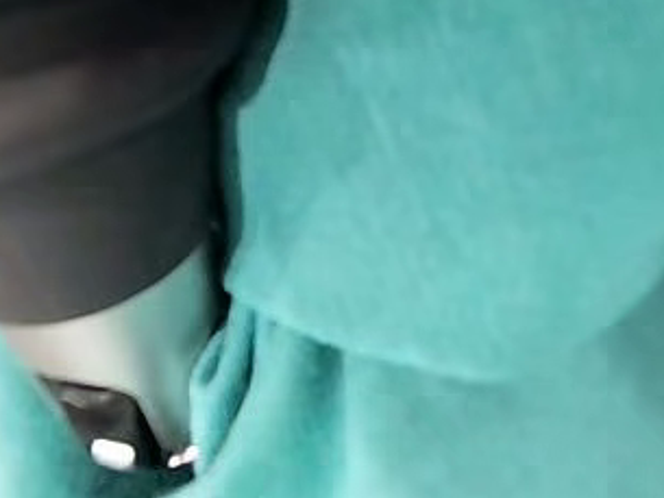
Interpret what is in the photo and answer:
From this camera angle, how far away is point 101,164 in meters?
0.096

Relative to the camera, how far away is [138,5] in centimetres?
8.6

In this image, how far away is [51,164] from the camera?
94 millimetres

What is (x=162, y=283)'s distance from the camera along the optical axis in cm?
9.6

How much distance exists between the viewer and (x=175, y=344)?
0.315ft

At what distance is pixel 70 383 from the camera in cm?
9.9

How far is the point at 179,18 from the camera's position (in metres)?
0.088

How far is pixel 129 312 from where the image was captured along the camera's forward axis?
0.094 meters
